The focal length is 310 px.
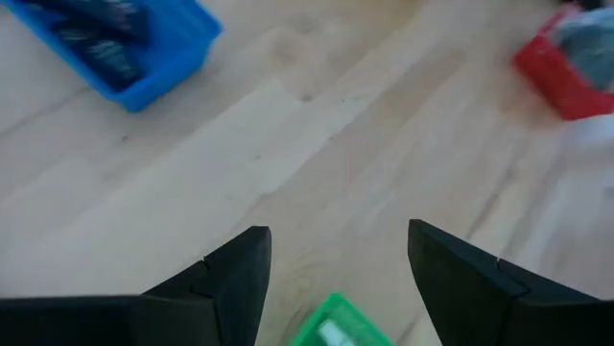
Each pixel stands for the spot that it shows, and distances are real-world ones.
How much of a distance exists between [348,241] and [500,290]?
256mm

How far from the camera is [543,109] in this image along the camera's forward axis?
1.500 ft

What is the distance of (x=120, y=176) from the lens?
27.0 cm

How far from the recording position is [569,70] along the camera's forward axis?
1.373 ft

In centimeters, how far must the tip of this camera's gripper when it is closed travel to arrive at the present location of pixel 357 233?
21.6

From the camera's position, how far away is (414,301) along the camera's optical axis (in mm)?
316

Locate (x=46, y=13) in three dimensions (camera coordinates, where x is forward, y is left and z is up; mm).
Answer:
(271, 231, 143)

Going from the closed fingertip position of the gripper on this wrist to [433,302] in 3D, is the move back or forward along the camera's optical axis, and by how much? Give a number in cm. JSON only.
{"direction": "back", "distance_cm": 2.2}

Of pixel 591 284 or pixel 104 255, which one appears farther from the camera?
pixel 591 284

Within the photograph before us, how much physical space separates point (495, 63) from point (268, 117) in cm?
35.8

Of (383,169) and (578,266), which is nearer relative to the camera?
(383,169)

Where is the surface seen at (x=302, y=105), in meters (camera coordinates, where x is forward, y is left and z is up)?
(0.341, 0.008, 0.078)

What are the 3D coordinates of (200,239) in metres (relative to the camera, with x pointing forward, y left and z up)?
(0.275, 0.096, -0.056)

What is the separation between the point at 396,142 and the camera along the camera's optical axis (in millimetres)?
364

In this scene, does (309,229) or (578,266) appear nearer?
(309,229)

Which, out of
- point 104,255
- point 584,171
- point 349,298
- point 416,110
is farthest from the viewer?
point 584,171

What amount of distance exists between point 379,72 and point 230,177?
0.226 meters

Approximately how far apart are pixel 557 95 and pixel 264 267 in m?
0.540

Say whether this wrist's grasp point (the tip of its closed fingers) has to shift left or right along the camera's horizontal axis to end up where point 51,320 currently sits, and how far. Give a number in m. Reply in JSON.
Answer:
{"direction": "left", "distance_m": 0.040}

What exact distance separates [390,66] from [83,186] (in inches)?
14.00

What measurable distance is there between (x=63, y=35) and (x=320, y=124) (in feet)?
0.826

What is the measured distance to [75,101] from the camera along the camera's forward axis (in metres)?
0.276

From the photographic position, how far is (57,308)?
3.5 cm

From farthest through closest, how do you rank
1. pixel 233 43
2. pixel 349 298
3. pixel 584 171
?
pixel 584 171 → pixel 233 43 → pixel 349 298

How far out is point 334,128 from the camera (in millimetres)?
345

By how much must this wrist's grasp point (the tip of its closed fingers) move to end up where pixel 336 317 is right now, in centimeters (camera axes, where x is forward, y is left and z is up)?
(15.5, -1.3, -10.1)

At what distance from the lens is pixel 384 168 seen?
1.144 feet
